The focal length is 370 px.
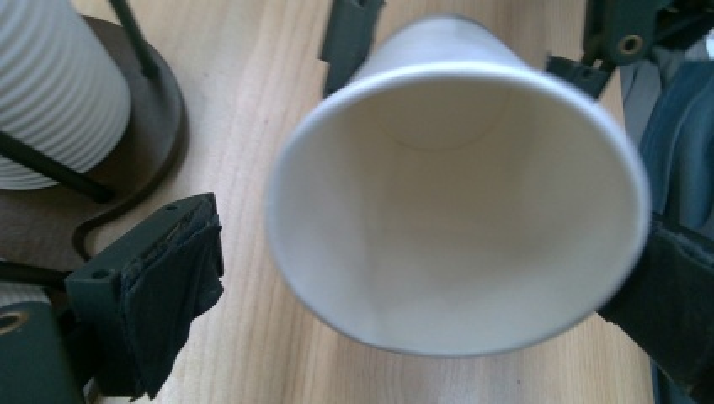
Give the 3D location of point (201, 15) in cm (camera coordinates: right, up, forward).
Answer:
(-8.7, 10.4, 20.3)

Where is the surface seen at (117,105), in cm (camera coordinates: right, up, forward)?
(-10.4, 4.2, 15.8)

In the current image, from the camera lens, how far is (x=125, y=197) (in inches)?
6.28

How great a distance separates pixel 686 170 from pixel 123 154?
1.032ft

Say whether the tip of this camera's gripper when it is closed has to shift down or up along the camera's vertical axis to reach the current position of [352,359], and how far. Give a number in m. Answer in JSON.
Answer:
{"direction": "down", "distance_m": 0.070}

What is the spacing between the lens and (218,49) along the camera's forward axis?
199mm

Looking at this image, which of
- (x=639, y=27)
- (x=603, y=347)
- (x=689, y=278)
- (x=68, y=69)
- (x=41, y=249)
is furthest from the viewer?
(x=603, y=347)

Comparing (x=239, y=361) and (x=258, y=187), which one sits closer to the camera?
(x=239, y=361)

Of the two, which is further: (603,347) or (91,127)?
(603,347)

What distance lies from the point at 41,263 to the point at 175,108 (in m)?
0.09

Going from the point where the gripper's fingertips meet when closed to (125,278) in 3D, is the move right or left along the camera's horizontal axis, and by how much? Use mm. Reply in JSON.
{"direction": "left", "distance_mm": 47}

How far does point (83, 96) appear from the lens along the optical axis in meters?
0.14

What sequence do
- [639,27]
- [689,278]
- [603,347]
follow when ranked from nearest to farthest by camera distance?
[689,278]
[639,27]
[603,347]

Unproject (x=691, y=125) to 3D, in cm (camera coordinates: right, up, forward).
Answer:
(21.3, 4.9, 23.2)

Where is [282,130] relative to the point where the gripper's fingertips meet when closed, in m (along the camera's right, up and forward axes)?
(-0.049, 0.040, 0.081)

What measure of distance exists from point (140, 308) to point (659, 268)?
0.287 ft

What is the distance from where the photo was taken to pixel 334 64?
113 mm

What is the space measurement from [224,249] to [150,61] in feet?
0.31

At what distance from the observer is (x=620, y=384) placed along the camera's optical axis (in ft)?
0.61

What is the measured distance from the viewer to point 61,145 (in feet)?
0.45

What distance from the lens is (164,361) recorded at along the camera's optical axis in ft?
0.23

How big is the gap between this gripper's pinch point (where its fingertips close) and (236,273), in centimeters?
9.3

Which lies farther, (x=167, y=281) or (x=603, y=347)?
(x=603, y=347)

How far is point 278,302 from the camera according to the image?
6.64 inches

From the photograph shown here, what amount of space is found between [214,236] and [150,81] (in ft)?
0.43

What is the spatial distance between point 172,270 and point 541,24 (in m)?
0.27

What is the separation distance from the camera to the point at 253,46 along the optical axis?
0.20 m
